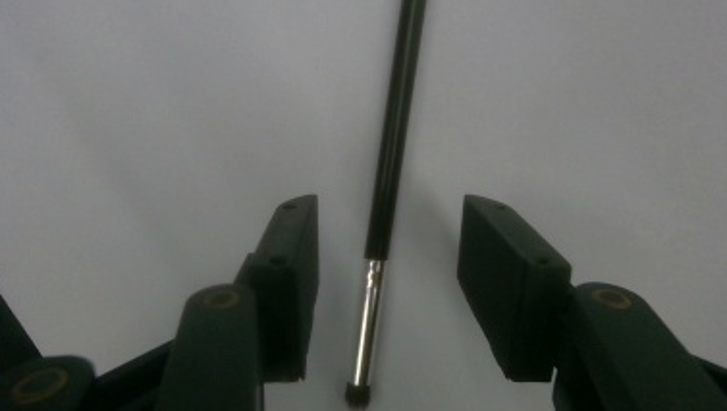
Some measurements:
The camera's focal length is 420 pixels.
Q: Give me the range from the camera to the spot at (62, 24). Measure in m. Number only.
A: 0.129
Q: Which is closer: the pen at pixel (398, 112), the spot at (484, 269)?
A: spot at (484, 269)
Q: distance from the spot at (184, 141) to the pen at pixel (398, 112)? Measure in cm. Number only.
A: 6.7
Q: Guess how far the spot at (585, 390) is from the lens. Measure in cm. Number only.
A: 6.3
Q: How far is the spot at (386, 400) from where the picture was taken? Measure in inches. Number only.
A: 5.3
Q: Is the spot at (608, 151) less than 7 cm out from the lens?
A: No.
